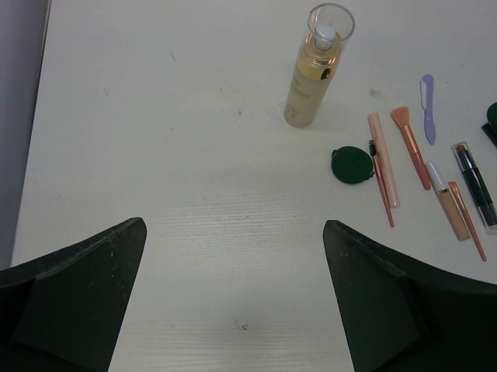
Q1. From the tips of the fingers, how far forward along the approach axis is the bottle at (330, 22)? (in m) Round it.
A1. 0.20

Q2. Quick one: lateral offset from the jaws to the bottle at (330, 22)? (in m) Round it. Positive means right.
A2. +0.08

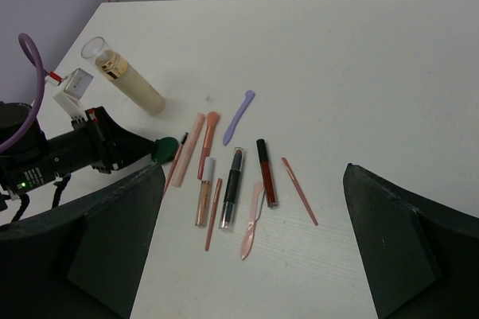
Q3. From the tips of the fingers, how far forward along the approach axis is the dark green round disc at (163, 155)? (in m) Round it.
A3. 0.22

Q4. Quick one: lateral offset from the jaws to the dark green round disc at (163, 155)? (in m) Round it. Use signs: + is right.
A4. -0.15

